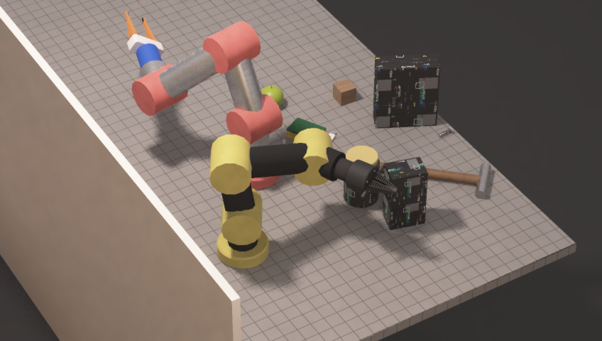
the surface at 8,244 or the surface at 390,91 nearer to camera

surface at 390,91

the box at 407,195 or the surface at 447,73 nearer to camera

box at 407,195

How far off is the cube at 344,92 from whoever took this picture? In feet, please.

15.0

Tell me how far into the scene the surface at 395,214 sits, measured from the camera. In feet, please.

13.8

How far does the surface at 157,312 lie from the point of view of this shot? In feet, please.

13.4

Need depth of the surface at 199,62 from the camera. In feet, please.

13.8

